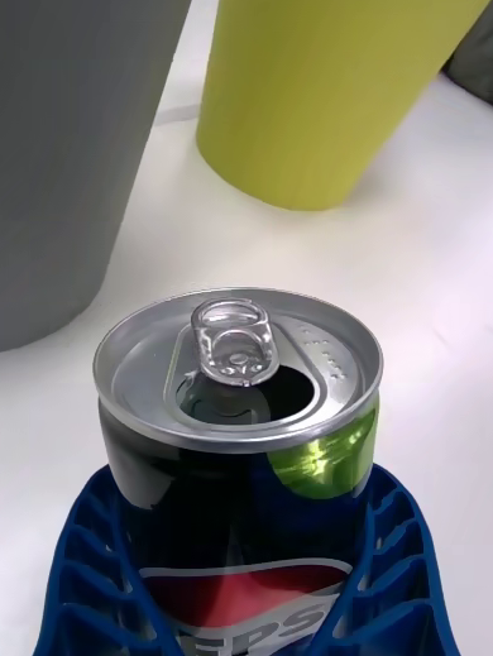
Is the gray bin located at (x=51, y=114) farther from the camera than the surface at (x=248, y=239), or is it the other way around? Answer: The surface at (x=248, y=239).
